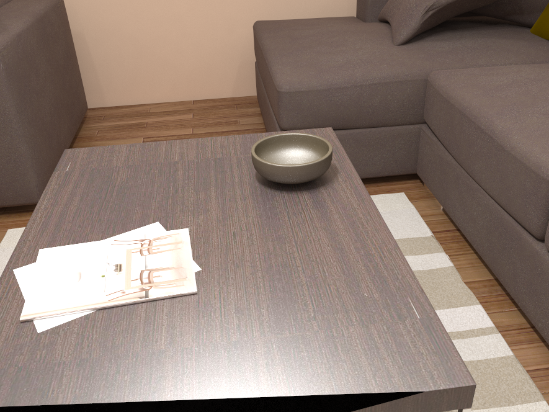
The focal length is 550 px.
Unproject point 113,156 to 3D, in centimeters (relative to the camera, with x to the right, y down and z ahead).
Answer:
(-49, -15, 168)

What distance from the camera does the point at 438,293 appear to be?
1917 millimetres

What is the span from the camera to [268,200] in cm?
141

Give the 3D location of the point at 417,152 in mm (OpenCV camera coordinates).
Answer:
(667, -247, 2555)

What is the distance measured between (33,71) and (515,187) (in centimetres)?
211

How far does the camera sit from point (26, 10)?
2759mm

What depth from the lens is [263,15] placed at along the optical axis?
11.8 feet

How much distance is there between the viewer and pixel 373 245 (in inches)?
47.8

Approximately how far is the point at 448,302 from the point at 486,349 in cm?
23

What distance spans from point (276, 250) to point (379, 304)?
27cm

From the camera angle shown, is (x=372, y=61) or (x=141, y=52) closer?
(x=372, y=61)

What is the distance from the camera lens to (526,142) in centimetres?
168

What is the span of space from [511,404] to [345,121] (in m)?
1.36

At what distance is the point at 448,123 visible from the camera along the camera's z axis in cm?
216

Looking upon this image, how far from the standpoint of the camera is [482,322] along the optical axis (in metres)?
1.78

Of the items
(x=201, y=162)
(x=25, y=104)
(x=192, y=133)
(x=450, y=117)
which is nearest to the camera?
(x=201, y=162)

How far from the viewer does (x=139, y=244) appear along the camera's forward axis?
1244 millimetres

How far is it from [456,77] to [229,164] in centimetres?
115

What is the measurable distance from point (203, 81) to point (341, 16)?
1016 millimetres

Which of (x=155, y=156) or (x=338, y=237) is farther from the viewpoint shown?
(x=155, y=156)

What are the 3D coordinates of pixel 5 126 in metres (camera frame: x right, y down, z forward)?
(-1.11, -0.32, 2.29)

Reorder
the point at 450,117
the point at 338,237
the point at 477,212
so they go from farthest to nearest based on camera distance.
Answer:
the point at 450,117 → the point at 477,212 → the point at 338,237

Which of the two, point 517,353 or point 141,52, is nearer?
point 517,353
